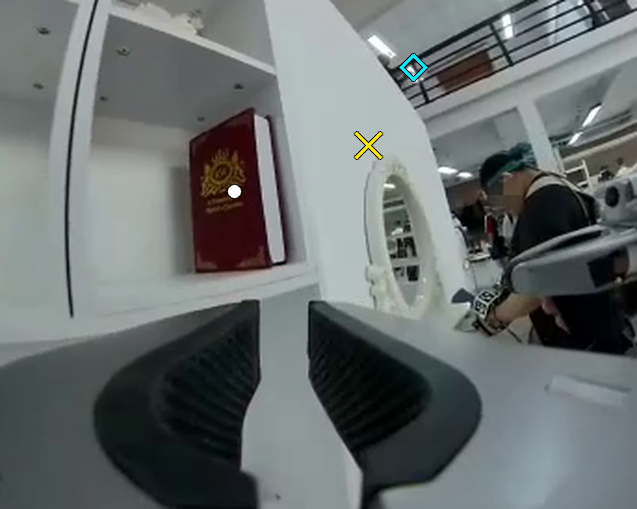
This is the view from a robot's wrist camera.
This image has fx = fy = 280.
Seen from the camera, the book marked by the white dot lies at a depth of 36.1 centimetres.
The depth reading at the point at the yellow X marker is 113.4 centimetres.
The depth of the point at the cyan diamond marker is 385.1 centimetres.
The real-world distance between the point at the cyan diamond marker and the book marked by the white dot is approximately 484.7 centimetres.
